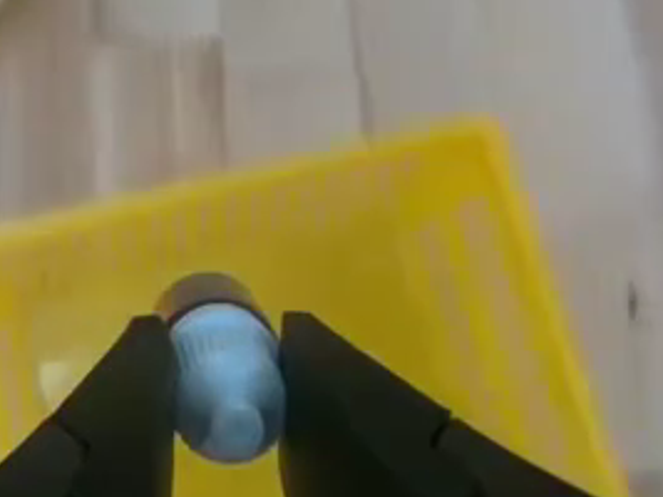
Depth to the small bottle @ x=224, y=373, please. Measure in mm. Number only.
91
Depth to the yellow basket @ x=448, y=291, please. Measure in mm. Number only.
245
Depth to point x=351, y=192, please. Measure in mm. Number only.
237
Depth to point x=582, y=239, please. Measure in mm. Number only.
275
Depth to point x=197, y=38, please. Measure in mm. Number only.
264
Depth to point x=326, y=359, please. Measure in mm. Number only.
93
